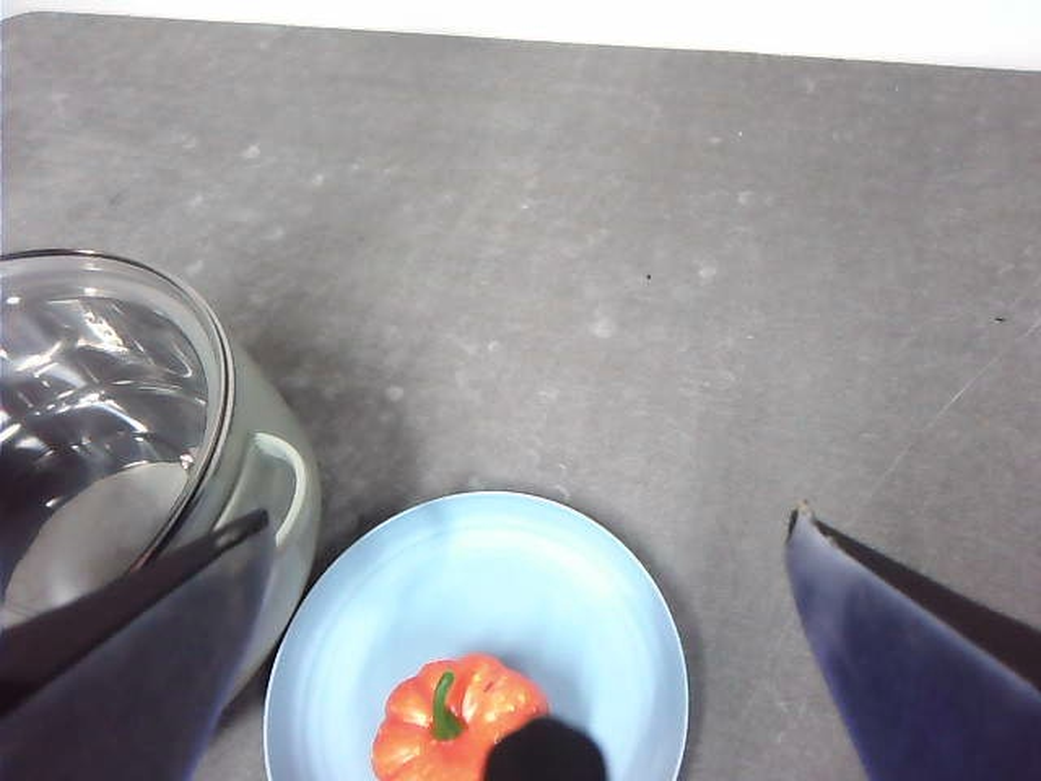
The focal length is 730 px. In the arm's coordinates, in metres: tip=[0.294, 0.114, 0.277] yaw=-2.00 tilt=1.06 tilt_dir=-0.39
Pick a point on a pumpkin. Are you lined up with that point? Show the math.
Pumpkin: pixel (457, 716)
Going straight down, the gripper lands: below the picture
Gap right in the picture: about -0.043 m
Gap up in the picture: about 0.023 m
Picture right, in the arm's axes = (cos(yaw), sin(yaw)) = (cos(-2.00), sin(-2.00)) = (-0.416, -0.909)
Picture up, in the arm's axes = (-sin(yaw), cos(yaw)) = (0.909, -0.416)
Move = gap right * picture right + gap up * picture up = -0.043 * (-0.416, -0.909) + 0.023 * (0.909, -0.416) = (0.039, 0.030) m
Target = tip + move = (0.294, 0.114) + (0.039, 0.030) = (0.333, 0.144) m
Distance to move = sqrt(0.039^2 + 0.030^2) = 0.049 m
Lined up (within 0.02 m)? 0.049 >= 0.02, so no
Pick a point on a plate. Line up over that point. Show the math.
Plate: pixel (488, 588)
Going straight down, the gripper lands: below the picture
Gap right in the picture: about -0.038 m
Gap up in the picture: about 0.102 m
Picture right, in the arm's axes = (cos(yaw), sin(yaw)) = (cos(-2.00), sin(-2.00)) = (-0.416, -0.909)
Picture up, in the arm's axes = (-sin(yaw), cos(yaw)) = (0.909, -0.416)
Move = gap right * picture right + gap up * picture up = -0.038 * (-0.416, -0.909) + 0.102 * (0.909, -0.416) = (0.109, -0.008) m
Target = tip + move = (0.294, 0.114) + (0.109, -0.008) = (0.403, 0.106) m
Distance to move = sqrt(0.109^2 + (-0.008)^2) = 0.109 m
Lined up to begin with (within 0.02 m)? 0.109 >= 0.02, so no
